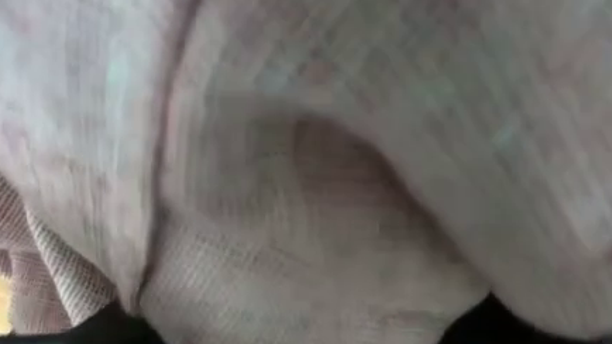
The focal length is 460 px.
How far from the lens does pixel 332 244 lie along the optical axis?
0.194ft

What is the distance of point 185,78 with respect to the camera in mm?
53

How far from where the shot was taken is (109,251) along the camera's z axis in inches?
2.44

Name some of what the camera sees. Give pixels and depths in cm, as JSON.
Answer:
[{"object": "pink fabric", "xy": [292, 181], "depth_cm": 5.8}]

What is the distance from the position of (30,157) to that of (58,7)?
0.022 m

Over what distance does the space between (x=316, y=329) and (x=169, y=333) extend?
0.020m

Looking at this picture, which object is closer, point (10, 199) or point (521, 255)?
point (521, 255)

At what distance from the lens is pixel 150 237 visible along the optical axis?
59mm

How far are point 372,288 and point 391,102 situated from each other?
24mm

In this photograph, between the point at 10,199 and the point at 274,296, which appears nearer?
the point at 274,296

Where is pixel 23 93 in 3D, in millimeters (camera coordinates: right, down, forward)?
(-39, -11, 59)

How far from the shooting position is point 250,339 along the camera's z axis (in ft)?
0.196

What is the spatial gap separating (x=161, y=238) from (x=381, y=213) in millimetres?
29

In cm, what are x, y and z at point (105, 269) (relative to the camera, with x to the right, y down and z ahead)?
(-2.9, 1.4, 6.3)

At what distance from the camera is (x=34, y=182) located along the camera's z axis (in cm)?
6.4

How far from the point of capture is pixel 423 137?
0.174ft

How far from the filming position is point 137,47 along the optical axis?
5.3cm
